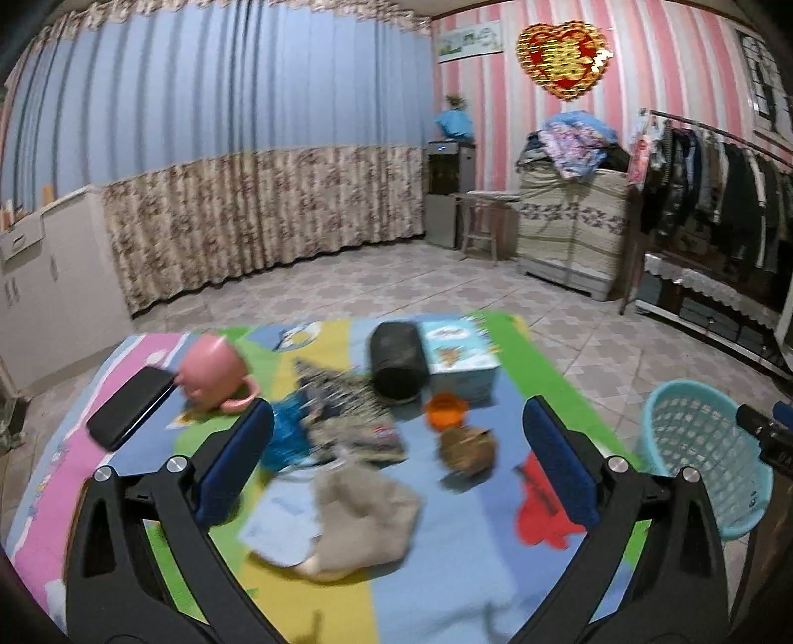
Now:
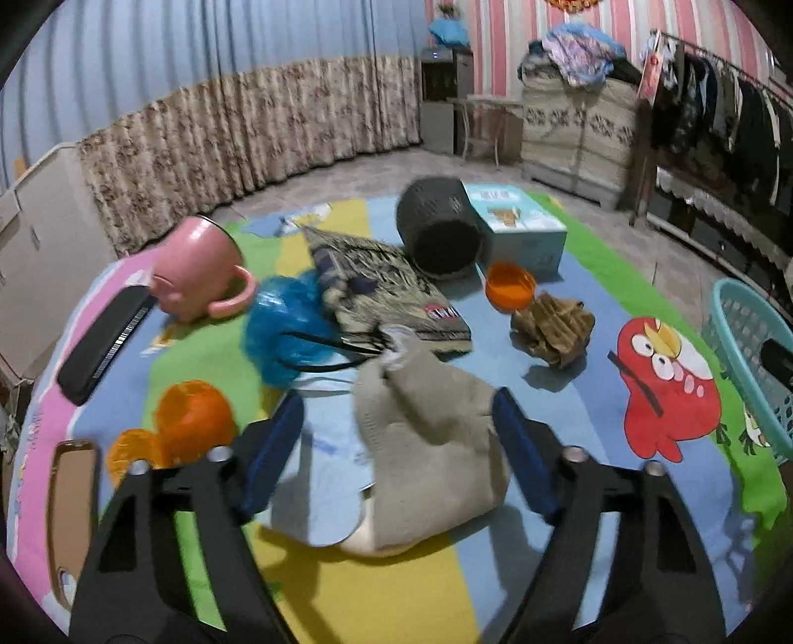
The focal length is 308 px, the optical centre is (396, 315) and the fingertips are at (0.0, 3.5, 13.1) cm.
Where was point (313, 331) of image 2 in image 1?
[293, 442]
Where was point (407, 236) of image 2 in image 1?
[370, 371]
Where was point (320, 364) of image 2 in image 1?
[297, 462]
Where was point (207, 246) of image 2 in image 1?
[222, 360]
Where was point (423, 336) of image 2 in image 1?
[368, 448]
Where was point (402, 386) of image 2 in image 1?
[338, 482]
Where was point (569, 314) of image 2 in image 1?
[470, 443]
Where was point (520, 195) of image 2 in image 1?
[471, 330]
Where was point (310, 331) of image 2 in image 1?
[291, 442]
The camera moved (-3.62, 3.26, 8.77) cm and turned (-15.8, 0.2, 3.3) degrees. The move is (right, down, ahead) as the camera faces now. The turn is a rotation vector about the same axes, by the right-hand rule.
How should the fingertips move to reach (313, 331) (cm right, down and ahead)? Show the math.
In image 1: (293, 442)
Lens distortion: too large to triangulate
Depth: about 14.1 cm
Right of the camera = (x - centre x) * depth / focal length = (313 - 396) * 14.1 / 308 = -3.8 cm
Down from the camera = (y - centre y) * depth / focal length = (331 - 315) * 14.1 / 308 = 0.7 cm
Offset = (right, down, depth) - fingertips = (-3.8, 0.7, 14.1) - (0.0, 3.5, 13.1) = (-3.8, -2.8, 1.0) cm
Between the fingers? no
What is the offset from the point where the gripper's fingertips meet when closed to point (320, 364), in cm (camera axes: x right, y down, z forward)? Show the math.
In image 1: (297, 462)
Lens distortion: too large to triangulate
Depth: about 14.1 cm
Right of the camera = (x - centre x) * depth / focal length = (320 - 396) * 14.1 / 308 = -3.5 cm
Down from the camera = (y - centre y) * depth / focal length = (364 - 315) * 14.1 / 308 = 2.2 cm
Offset = (right, down, depth) - fingertips = (-3.5, 2.2, 14.1) - (0.0, 3.5, 13.1) = (-3.5, -1.3, 1.0) cm
Between the fingers? maybe
